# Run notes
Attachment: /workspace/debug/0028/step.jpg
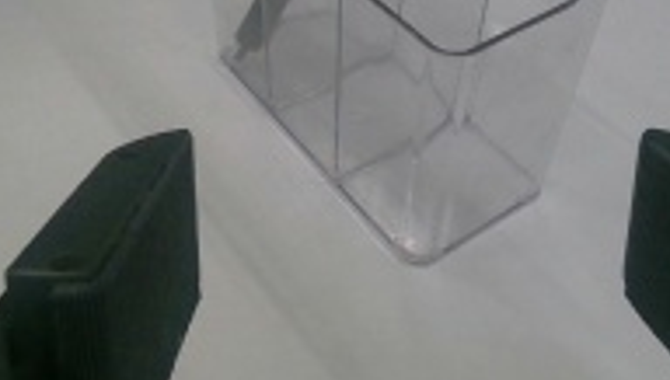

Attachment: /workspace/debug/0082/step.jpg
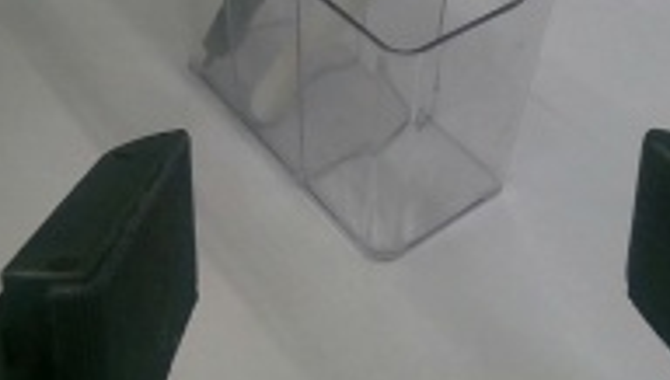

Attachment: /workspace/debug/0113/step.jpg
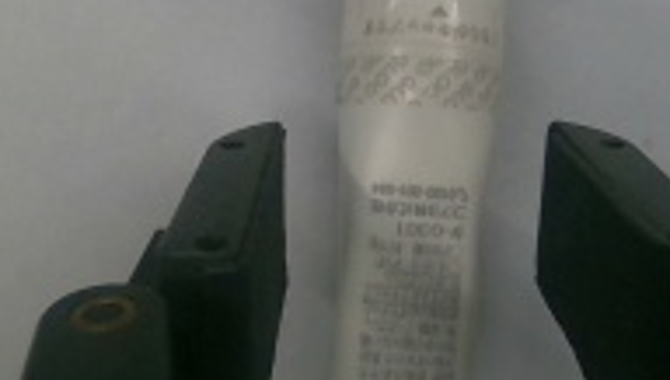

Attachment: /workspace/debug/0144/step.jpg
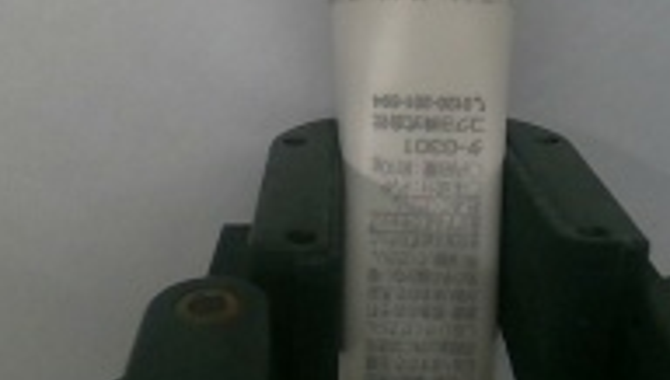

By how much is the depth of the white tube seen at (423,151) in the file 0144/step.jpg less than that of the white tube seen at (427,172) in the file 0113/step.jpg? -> 1.1 inches
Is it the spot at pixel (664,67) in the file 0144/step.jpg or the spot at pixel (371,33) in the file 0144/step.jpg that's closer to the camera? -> The spot at pixel (371,33) in the file 0144/step.jpg
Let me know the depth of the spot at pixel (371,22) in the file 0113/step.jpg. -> About 4.1 inches
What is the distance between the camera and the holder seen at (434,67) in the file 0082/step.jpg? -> About 7.4 inches
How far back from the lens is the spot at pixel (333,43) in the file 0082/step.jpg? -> About 7.8 inches
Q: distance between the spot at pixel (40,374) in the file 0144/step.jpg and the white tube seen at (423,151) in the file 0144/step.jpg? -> About 2.7 inches
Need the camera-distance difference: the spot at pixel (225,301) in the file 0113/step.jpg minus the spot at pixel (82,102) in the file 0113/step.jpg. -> About -2.2 inches
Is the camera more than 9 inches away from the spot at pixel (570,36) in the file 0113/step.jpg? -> No
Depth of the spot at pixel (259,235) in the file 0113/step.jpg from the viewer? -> About 3.0 inches
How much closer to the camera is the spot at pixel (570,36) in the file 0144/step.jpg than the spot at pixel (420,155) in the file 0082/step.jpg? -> 4.1 inches
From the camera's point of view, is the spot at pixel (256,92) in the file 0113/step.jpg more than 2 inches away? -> Yes
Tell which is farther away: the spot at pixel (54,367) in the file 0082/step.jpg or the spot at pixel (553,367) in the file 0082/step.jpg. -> The spot at pixel (553,367) in the file 0082/step.jpg
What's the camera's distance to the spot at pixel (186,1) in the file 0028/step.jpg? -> About 12.6 inches
